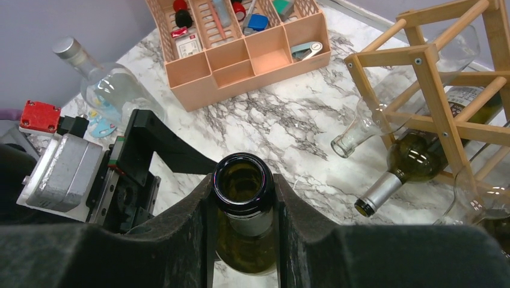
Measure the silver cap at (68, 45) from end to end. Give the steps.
Physical size: about 3.1 cm
Opposite edges: (58, 55), (75, 39)
Size in the image = sqrt((75 - 58)^2 + (55 - 39)^2) = 23 px
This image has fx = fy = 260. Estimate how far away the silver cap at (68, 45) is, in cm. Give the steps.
Distance from the camera = focal length * physical size / size in the image = 260 * 3.1 / 23 = 35.0 cm
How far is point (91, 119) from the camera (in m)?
0.582
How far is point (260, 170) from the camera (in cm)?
12.9
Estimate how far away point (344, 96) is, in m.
0.528
